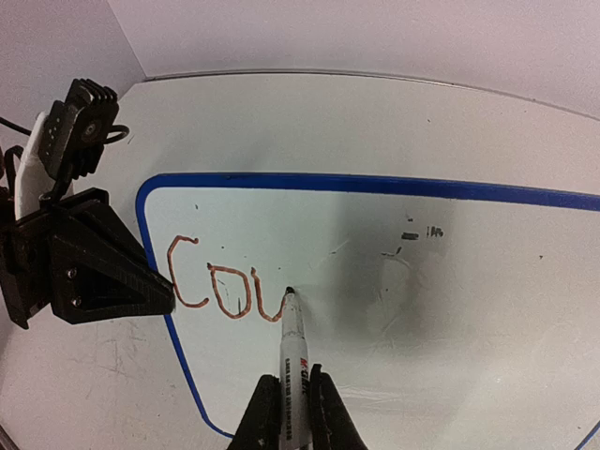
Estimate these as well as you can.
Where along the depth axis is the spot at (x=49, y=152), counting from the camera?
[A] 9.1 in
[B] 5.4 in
B
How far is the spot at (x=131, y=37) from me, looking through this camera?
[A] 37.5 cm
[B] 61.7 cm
B
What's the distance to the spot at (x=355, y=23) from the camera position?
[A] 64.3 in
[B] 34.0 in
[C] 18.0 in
C
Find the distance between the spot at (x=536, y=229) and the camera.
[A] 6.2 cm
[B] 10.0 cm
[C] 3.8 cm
B
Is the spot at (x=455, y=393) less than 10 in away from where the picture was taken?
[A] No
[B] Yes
B
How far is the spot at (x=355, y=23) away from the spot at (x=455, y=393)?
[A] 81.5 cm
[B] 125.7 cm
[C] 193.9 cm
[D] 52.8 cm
D
